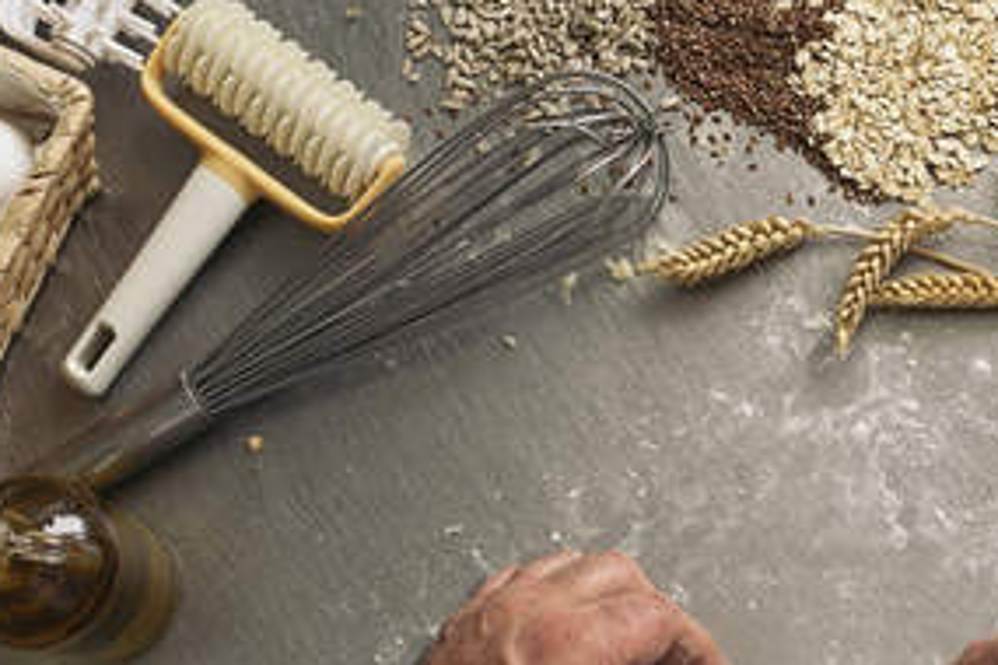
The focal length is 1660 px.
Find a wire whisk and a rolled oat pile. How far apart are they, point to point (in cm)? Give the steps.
Wire whisk: at (421, 257), depth ~ 68.3 cm
Rolled oat pile: at (926, 36), depth ~ 68.5 cm
Offset across the image ~ 22.7 cm
Depth offset = 68.5 - 68.3 = 0.2 cm
Distance = sqrt(offset across the image**2 + depth offset**2) = sqrt(22.7**2 + 0.2**2) = 22.7 cm
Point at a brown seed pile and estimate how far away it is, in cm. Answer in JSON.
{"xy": [747, 1], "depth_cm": 68.6}
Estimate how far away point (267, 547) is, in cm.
68.6
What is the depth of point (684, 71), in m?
0.688
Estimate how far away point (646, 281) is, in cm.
69.0
